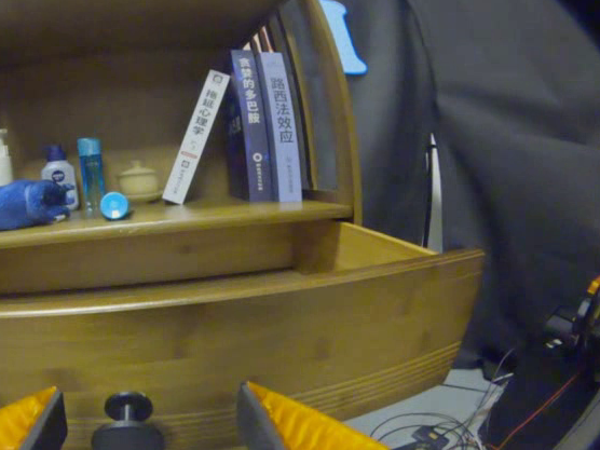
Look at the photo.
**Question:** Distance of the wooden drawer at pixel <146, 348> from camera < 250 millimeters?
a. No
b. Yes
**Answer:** b

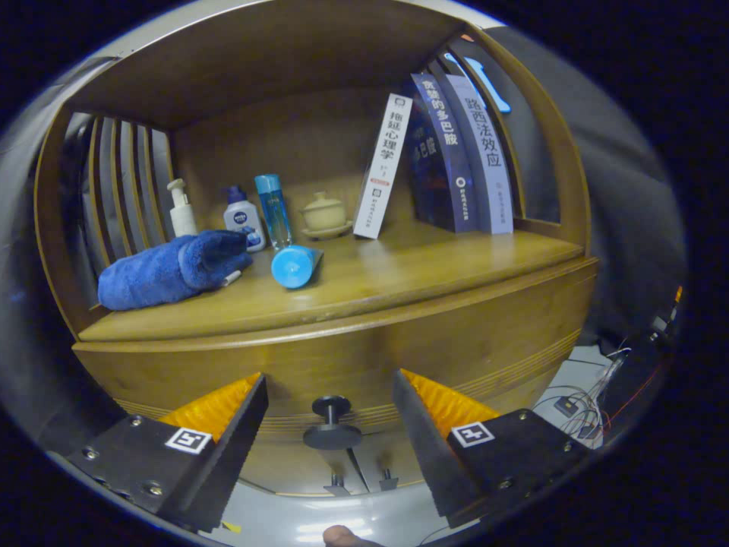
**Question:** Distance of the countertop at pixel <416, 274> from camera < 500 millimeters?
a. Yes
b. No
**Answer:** a

